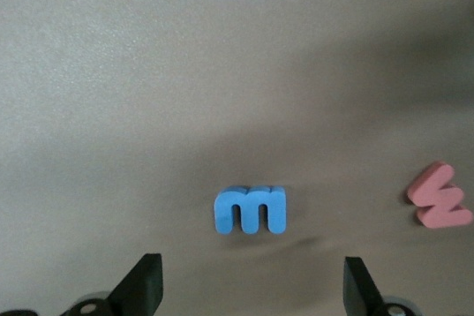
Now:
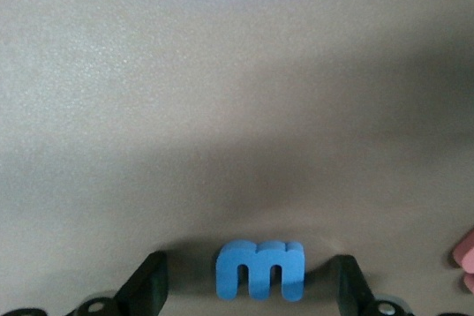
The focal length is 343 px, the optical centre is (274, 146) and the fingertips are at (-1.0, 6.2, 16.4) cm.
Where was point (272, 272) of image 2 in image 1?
[260, 210]
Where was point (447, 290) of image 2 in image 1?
[404, 223]
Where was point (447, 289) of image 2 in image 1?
[403, 222]
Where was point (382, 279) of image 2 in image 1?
[351, 215]
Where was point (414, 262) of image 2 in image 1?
[376, 201]
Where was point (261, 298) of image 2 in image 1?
[251, 232]
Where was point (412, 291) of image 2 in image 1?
[375, 225]
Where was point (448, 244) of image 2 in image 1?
[402, 184]
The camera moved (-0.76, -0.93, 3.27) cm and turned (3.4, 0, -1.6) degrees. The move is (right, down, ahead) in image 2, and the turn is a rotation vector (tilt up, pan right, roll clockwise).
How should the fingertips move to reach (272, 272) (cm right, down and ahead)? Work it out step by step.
Match in image 1: (260, 210)
Lens distortion: small
With the camera's turn undone = (260, 210) rotated by (-3.4, 0, 1.6) degrees = (258, 231)
Parallax in y = 231 - 272 = -41 px
Pixels from centre = 231 - 146 = 85 px
Depth = (focal length * move down - pixels from centre * move ahead) / parallax = (343 * (-0.93) - 85 * 3.27) / (-41) = (-318.99 - 277.95) / (-41) = -596.94 / (-41) = 14.6 cm
Right of the camera = (x - centre x) * depth / focal length = (272 - 274) * 14.6 / 343 = -0.1 cm
Down from the camera = (y - centre y) * depth / focal length = (272 - 146) * 14.6 / 343 = 5.4 cm
Offset = (right, down, depth) - fingertips = (-0.1, 5.4, 14.6) - (-1.0, 6.2, 16.4) = (0.9, -0.8, -1.8) cm
Between the fingers? yes
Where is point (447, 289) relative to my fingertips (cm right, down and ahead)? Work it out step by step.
Match in image 1: (403, 222)
Lens distortion: small
With the camera's turn undone = (403, 222) rotated by (-3.4, 0, 1.6) degrees = (402, 247)
Parallax in x = 402 - 447 = -45 px
Pixels from centre = 402 - 274 = 128 px
Depth = (focal length * move right - pixels from centre * move ahead) / parallax = (343 * (-0.76) - 128 * 3.27) / (-45) = (-260.68 - 418.56) / (-45) = -679.24 / (-45) = 15.1 cm
Right of the camera = (x - centre x) * depth / focal length = (447 - 274) * 15.1 / 343 = 7.6 cm
Down from the camera = (y - centre y) * depth / focal length = (289 - 146) * 15.1 / 343 = 6.3 cm
Offset = (right, down, depth) - fingertips = (7.6, 6.3, 15.1) - (-1.0, 6.2, 16.4) = (8.6, 0.1, -1.3) cm
Between the fingers? no
